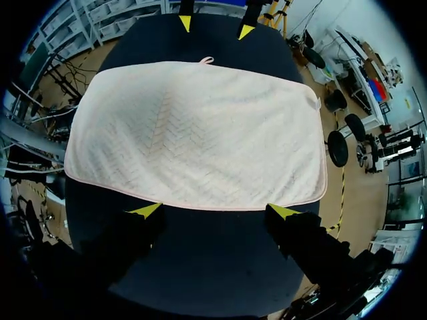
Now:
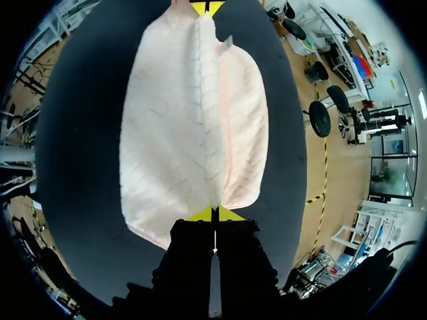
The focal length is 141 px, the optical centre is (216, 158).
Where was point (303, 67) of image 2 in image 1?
[324, 96]
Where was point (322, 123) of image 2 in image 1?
[340, 152]
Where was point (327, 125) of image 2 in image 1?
[344, 154]
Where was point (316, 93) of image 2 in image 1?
[336, 123]
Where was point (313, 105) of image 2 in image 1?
[332, 135]
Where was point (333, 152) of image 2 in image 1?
[350, 182]
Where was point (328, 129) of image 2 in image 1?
[345, 158]
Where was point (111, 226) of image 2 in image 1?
hidden
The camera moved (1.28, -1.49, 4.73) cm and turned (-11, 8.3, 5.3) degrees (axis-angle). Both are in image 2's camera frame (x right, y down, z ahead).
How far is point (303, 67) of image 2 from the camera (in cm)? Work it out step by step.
Same point in image 1: (324, 96)
Lens distortion: too large to triangulate
Depth ≈ 121.0 cm
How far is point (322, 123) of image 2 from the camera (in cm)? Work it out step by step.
Same point in image 1: (340, 152)
Lens distortion: too large to triangulate
Depth ≈ 80.7 cm
